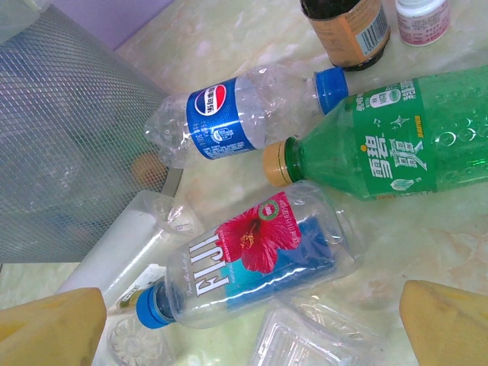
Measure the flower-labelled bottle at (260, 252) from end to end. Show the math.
Physical size ≈ 16.2 cm
Opposite edges: (138, 299), (346, 220)
Apparent size = √((346 - 138)² + (299 - 220)²) = 222 px
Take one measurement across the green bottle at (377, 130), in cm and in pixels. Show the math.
Physical size ≈ 5.5 cm
Opposite edges: (371, 91), (389, 197)
Apparent size = √((389 - 371)² + (197 - 91)²) = 108 px
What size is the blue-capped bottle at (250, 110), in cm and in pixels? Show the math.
Physical size ≈ 15.0 cm
Opposite edges: (152, 142), (345, 80)
Apparent size = √((345 - 152)² + (142 - 80)²) = 203 px
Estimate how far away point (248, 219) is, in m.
0.178
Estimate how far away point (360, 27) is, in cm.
18.1
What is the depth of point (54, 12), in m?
0.205
